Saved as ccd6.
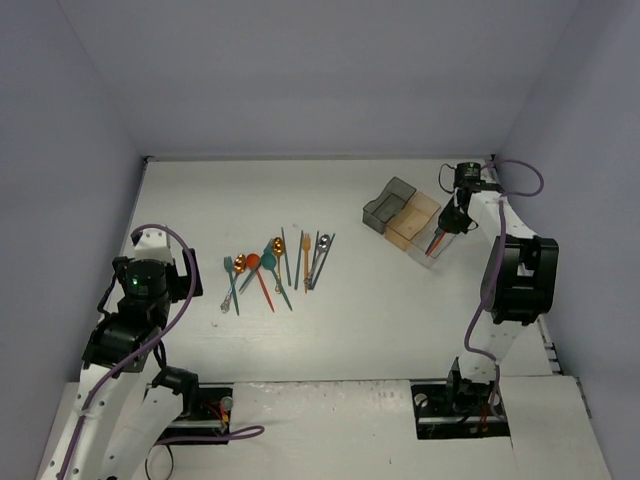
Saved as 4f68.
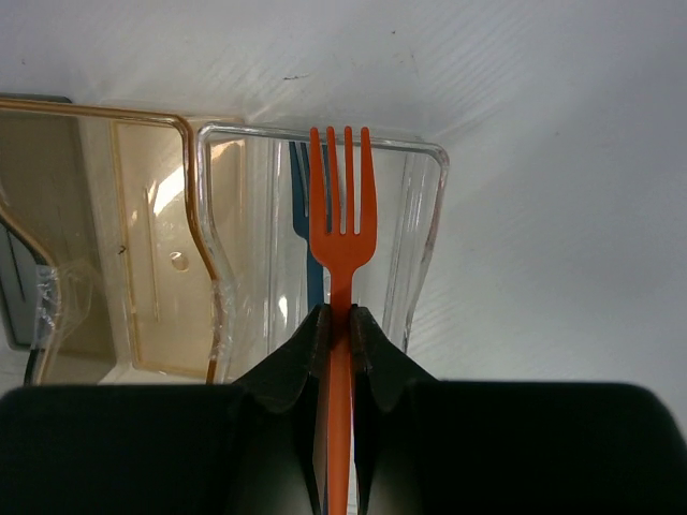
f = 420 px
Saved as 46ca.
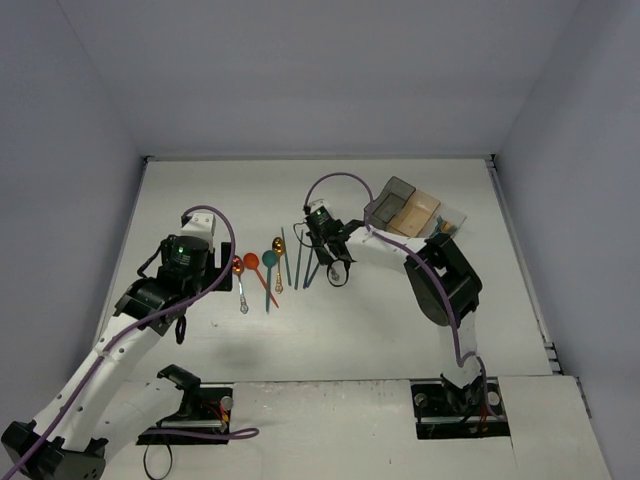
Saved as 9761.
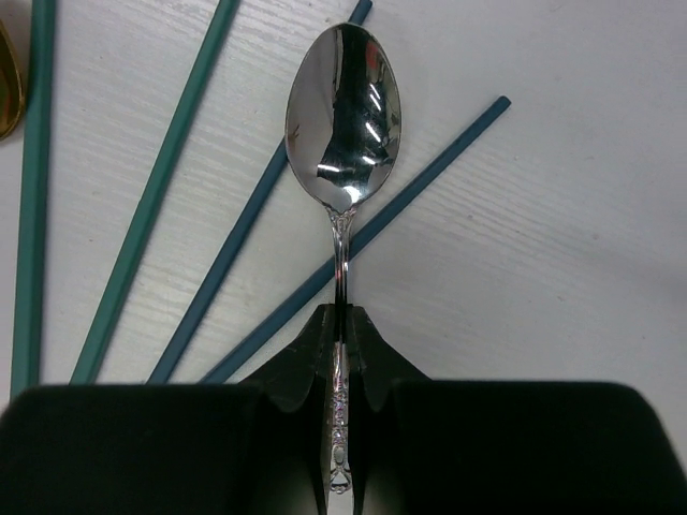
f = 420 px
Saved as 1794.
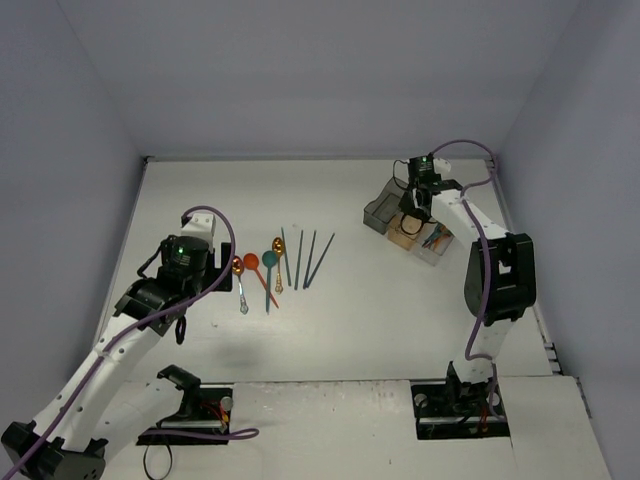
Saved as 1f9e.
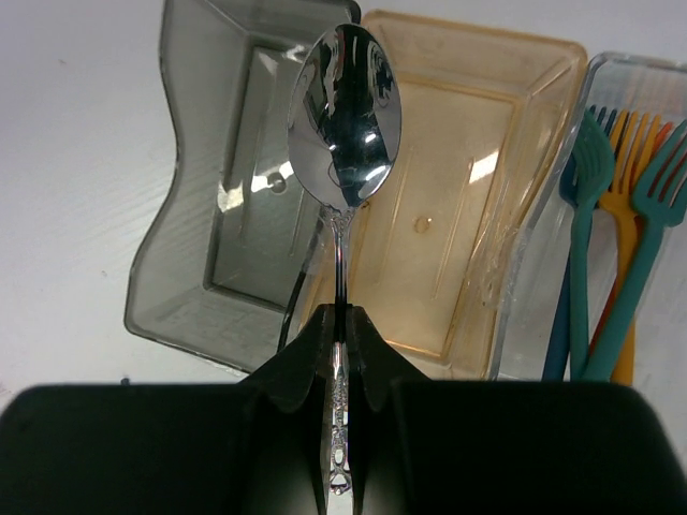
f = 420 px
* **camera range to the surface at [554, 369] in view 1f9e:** 18 centimeters
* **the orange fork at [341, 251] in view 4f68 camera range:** 14 centimeters
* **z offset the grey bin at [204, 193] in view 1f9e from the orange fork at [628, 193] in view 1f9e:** 4 centimeters
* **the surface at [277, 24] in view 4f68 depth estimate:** 18 centimeters
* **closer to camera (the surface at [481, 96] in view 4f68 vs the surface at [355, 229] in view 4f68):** the surface at [355, 229] in view 4f68
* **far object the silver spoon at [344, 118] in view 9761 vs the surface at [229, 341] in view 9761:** the surface at [229, 341] in view 9761
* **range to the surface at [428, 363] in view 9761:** 16 centimeters
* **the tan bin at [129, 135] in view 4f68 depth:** 20 centimeters
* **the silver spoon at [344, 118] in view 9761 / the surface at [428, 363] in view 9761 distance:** 10 centimeters
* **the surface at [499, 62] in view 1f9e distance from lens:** 17 centimeters
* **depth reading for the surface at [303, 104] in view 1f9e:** 12 centimeters
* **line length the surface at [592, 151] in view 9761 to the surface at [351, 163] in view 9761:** 9 centimeters
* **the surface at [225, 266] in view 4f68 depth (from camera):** 22 centimeters
